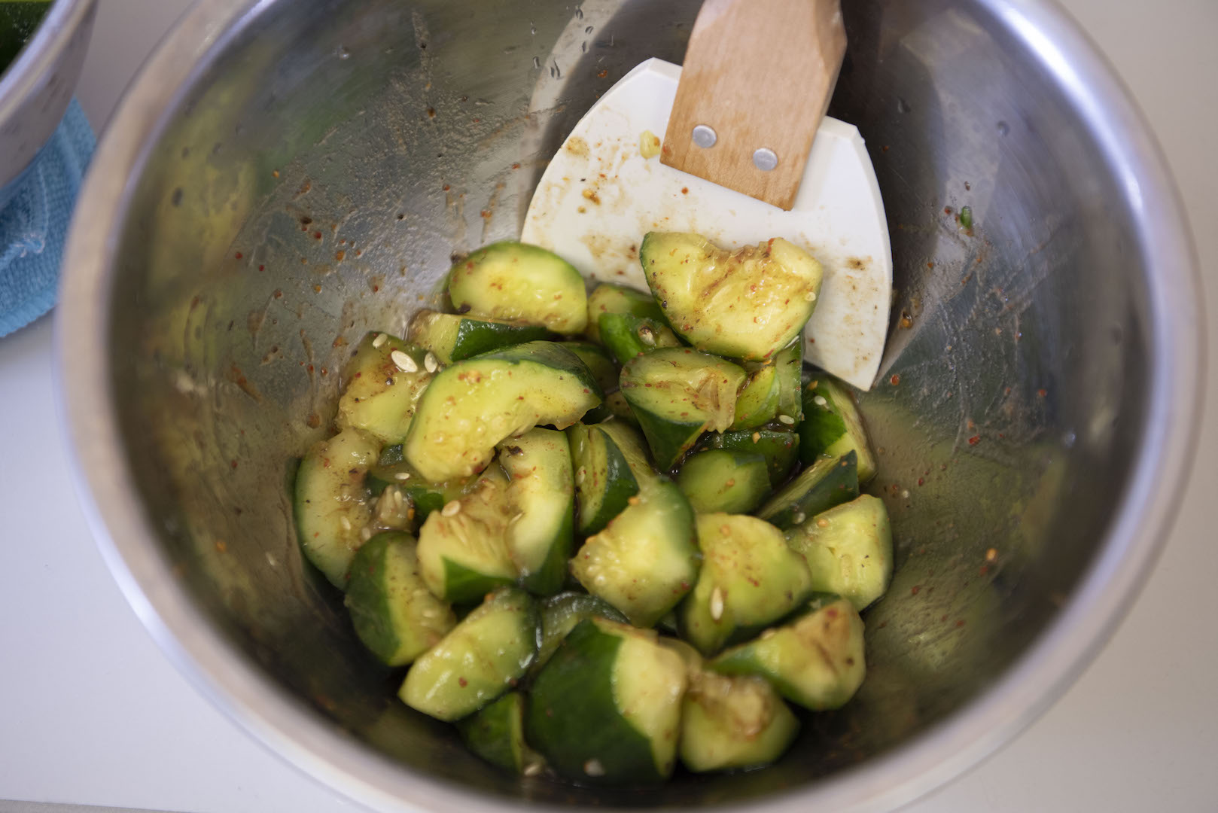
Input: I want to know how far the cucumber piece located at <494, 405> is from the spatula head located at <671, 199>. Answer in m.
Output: 0.063
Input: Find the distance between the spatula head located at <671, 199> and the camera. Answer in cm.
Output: 24.3
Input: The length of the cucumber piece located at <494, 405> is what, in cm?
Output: 3.9
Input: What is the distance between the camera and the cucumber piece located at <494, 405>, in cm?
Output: 21.7
